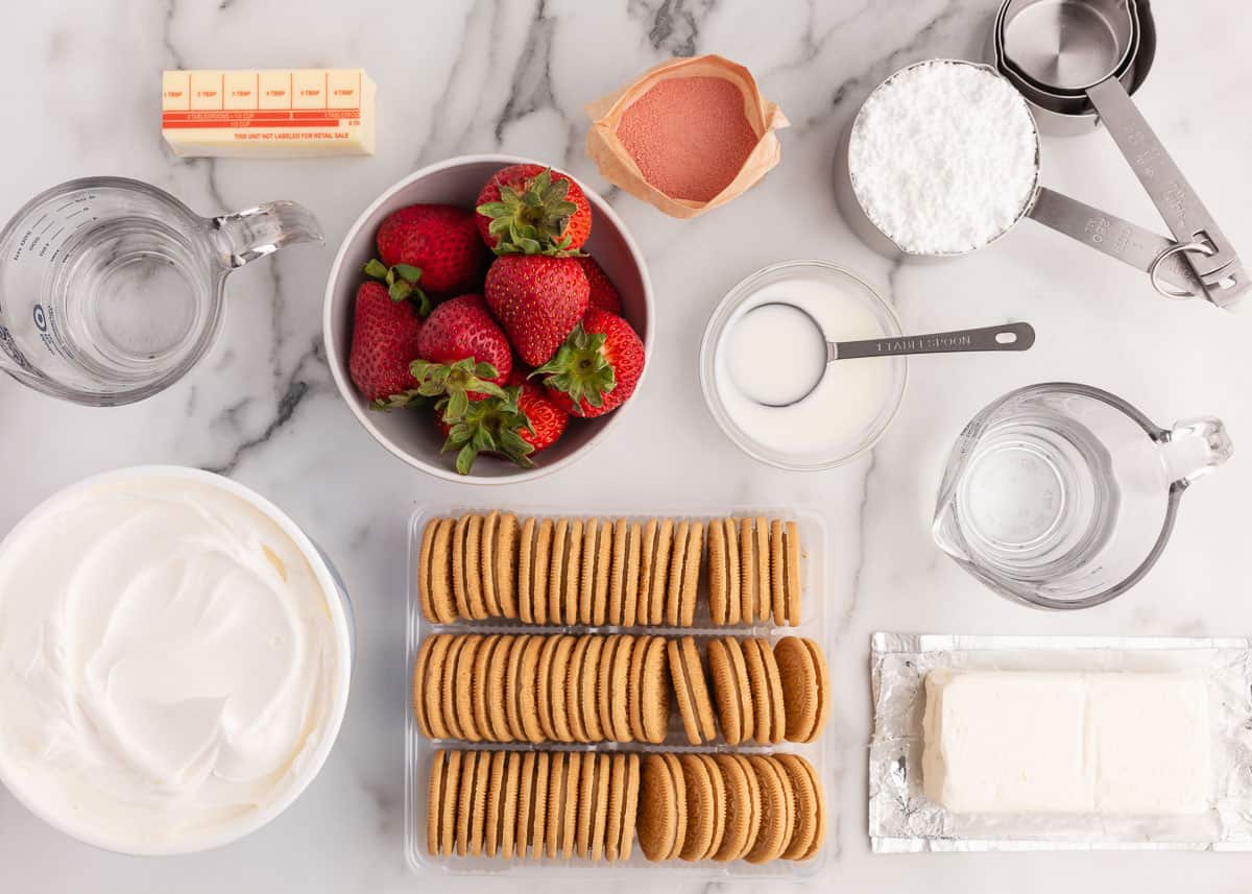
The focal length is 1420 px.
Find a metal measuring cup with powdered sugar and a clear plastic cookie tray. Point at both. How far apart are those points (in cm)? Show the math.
Metal measuring cup with powdered sugar: at (968, 174), depth ~ 57.5 cm
Clear plastic cookie tray: at (674, 735), depth ~ 58.6 cm
Offset in the image plane ~ 25.8 cm
Depth offset = 58.6 - 57.5 = 1.1 cm
Total distance = sqrt(offset in the image plane**2 + depth offset**2) = sqrt(25.8**2 + 1.1**2) = 25.8 cm
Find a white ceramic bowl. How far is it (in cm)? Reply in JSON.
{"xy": [420, 424], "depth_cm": 55.3}
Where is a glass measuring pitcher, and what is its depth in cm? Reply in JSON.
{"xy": [1068, 492], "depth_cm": 61.4}
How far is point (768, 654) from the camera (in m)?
0.569
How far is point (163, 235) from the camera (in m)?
0.583
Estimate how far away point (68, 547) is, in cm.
52.6
